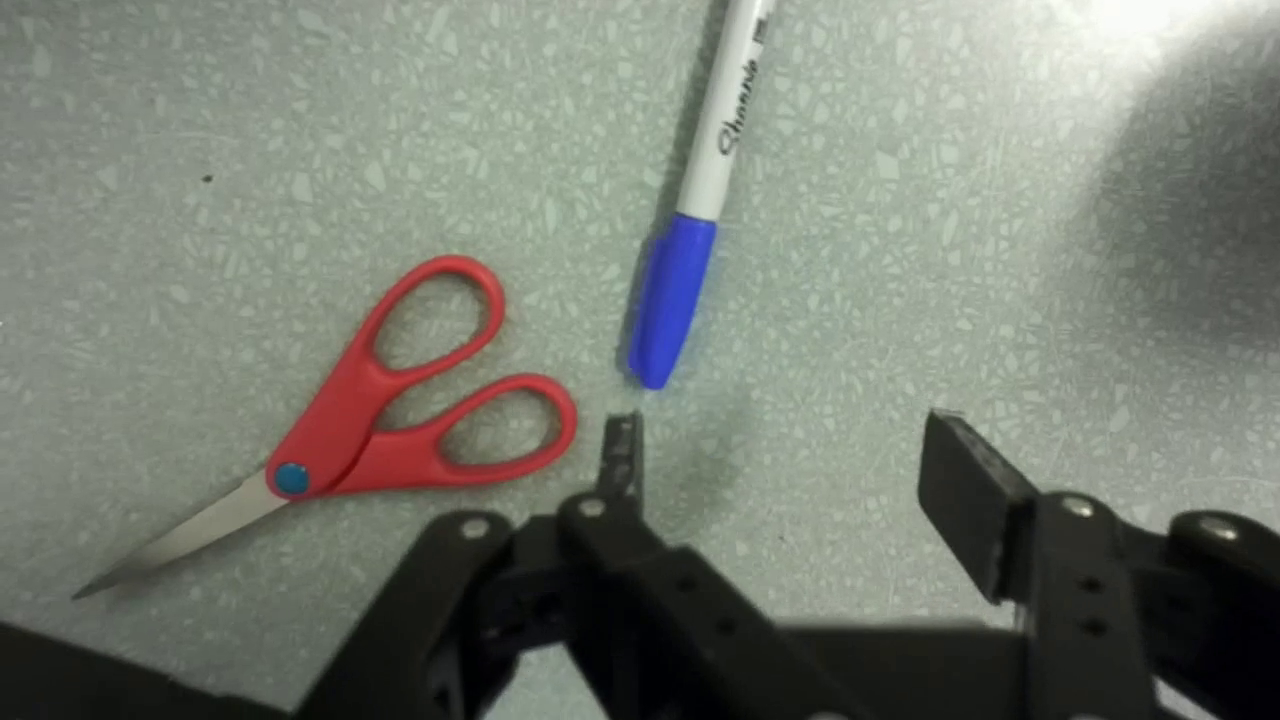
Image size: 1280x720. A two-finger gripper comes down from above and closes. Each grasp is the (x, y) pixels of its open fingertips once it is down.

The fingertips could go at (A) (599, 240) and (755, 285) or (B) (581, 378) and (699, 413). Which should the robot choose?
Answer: A

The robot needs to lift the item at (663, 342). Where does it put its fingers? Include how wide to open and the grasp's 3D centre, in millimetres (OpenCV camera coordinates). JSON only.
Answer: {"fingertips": [[614, 241], [741, 274]], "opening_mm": 38, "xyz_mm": [11, -30, 214]}

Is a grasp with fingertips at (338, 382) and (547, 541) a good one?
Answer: No

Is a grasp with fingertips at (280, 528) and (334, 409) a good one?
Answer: No

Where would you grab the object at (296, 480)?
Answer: [[247, 424], [356, 523]]

